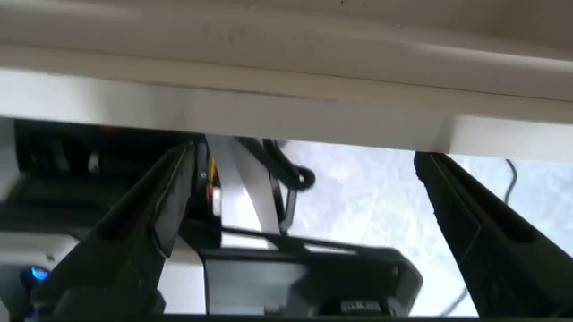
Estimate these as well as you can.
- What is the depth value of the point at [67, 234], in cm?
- 29.2 cm.
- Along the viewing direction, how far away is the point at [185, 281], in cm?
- It's 28.6 cm away.
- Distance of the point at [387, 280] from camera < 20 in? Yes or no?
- Yes
